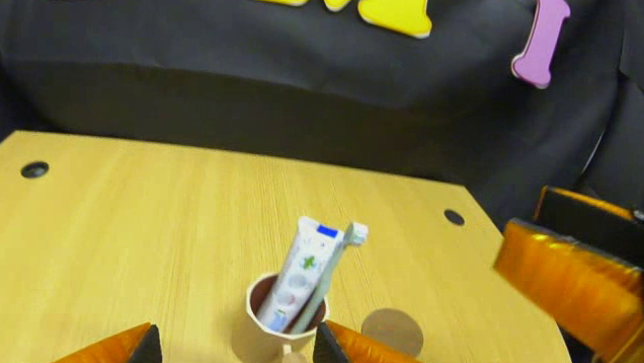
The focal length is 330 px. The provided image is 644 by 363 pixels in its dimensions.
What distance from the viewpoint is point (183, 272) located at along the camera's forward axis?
0.34 m

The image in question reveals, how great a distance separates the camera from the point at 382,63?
1.801 feet

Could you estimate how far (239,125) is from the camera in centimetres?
55.6

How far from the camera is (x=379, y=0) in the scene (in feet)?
1.57

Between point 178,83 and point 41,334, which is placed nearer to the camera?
point 41,334

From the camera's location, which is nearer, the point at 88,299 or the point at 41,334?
the point at 41,334

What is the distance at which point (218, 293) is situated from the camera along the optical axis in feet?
1.07

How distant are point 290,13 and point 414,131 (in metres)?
0.34

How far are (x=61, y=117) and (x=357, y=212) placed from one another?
0.58 meters

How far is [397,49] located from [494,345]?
0.57 m

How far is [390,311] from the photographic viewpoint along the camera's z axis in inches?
14.88

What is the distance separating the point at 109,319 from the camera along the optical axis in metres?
0.24

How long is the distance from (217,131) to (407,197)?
40.5 centimetres

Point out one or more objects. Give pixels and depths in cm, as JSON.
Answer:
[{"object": "cup", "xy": [263, 337], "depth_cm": 22.2}, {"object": "counter", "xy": [127, 232], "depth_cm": 35.4}]

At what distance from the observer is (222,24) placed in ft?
1.48

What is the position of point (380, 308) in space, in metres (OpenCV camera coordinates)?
(0.081, 0.178, 0.379)

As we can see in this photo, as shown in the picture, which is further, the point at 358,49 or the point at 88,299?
the point at 358,49

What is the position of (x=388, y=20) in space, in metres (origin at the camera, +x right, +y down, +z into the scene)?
(0.133, -0.318, 0.503)
